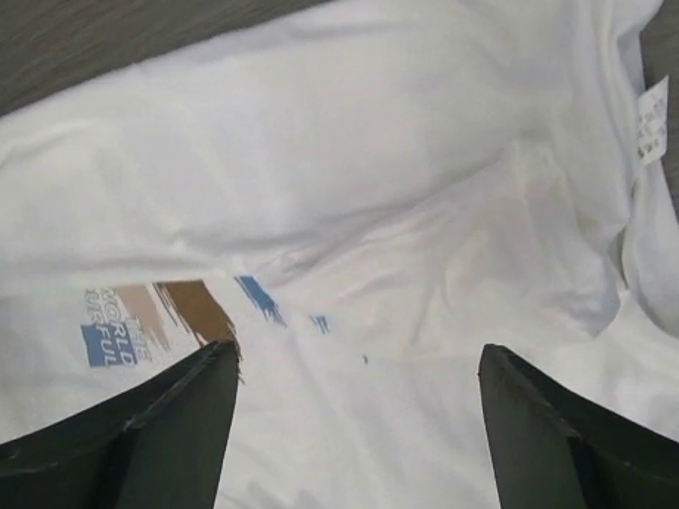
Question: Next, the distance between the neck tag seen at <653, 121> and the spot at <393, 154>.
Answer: 11.4 cm.

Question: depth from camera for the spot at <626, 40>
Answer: 22.7 cm.

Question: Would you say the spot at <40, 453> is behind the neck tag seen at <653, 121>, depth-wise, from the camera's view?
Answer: Nope.

